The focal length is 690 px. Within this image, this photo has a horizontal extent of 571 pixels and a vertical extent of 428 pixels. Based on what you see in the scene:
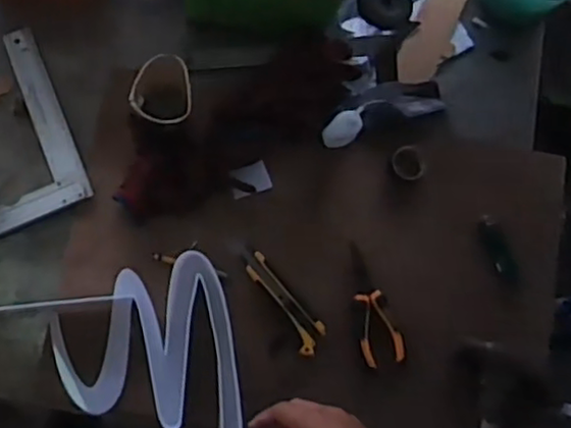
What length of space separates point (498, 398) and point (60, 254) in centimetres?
54.4

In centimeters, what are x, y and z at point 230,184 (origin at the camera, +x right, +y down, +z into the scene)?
(-6.8, -3.6, 84.9)

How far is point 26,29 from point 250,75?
1.006ft

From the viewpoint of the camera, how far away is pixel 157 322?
0.79 m

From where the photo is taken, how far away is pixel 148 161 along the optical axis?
82.7cm

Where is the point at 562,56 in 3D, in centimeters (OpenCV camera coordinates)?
(65.6, -37.9, 177.9)

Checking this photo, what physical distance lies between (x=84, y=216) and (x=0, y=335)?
0.18m

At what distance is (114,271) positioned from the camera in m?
0.81

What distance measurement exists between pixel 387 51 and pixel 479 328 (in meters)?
0.37

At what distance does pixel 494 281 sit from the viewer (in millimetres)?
875

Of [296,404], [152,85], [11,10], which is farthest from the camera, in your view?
[11,10]

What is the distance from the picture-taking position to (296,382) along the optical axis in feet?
2.69

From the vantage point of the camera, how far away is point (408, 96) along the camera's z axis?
3.000ft

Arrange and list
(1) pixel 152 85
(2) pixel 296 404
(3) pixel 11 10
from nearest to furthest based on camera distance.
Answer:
(2) pixel 296 404
(1) pixel 152 85
(3) pixel 11 10

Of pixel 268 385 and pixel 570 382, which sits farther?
pixel 570 382

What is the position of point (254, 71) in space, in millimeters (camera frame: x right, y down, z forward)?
(-40, -177, 865)

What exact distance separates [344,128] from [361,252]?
0.15m

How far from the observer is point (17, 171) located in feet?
2.75

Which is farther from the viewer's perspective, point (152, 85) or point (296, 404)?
point (152, 85)

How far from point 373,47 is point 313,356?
0.41 m

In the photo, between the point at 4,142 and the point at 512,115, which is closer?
the point at 4,142

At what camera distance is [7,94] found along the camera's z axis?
33.70 inches

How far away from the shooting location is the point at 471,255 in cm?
88.2
